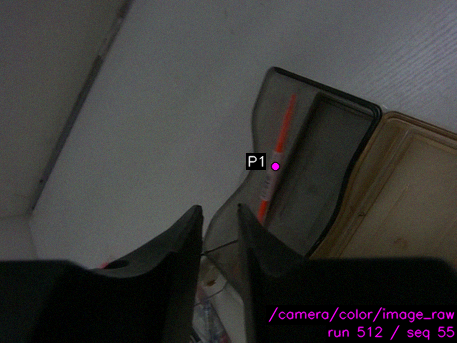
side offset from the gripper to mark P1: 4.3 cm right
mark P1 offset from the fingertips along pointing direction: 6.9 cm
